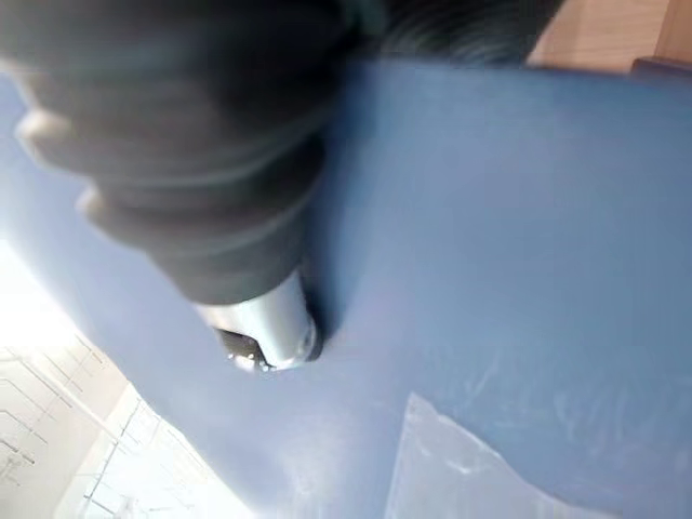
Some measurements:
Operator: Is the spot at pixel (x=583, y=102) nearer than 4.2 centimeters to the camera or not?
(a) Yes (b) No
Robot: (b) No
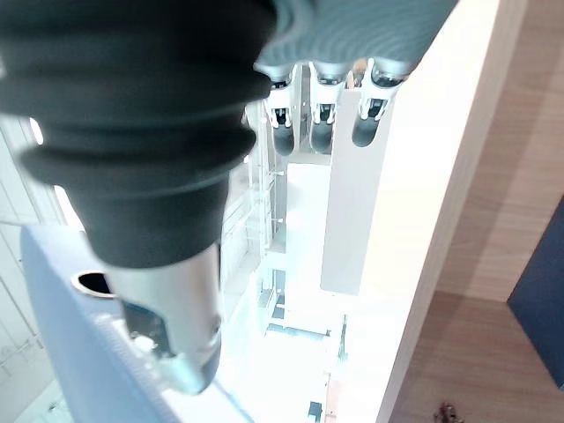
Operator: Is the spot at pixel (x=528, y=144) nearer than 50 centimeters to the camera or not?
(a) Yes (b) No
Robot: (a) Yes
